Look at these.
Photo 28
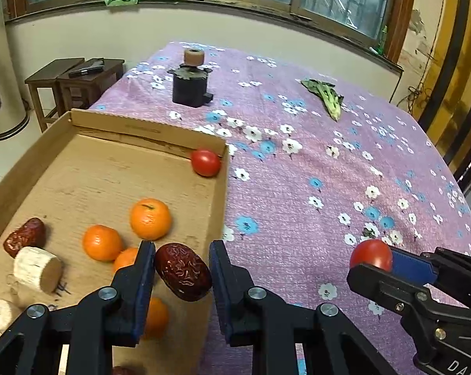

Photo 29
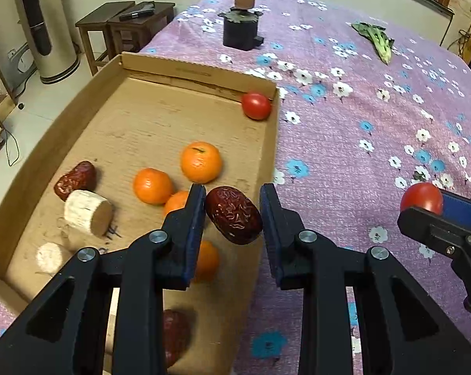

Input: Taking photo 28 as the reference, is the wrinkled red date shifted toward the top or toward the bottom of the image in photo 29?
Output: toward the top
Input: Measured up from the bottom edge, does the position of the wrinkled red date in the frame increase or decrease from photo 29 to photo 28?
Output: decrease
